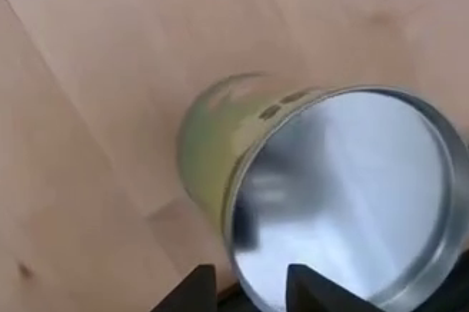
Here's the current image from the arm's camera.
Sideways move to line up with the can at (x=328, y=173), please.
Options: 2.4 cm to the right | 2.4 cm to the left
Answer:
2.4 cm to the right
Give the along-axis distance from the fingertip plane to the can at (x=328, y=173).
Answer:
3.0 cm
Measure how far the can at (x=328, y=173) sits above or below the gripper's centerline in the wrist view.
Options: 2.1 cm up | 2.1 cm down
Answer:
2.1 cm up
